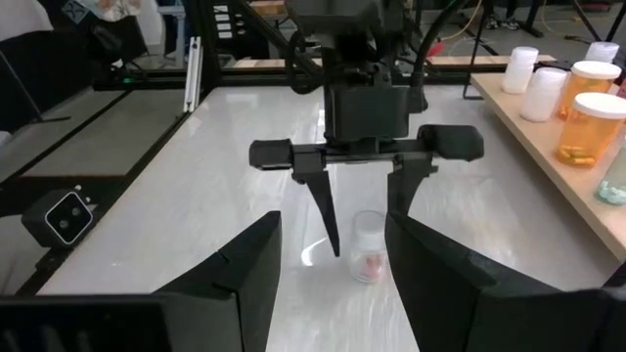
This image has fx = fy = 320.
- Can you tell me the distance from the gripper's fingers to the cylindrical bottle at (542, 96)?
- 16.2 inches
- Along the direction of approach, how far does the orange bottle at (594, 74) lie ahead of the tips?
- 11.1 inches
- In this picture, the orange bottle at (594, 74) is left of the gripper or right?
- right
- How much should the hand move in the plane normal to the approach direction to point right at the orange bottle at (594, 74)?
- 12.3 inches to the right, 1.4 inches up
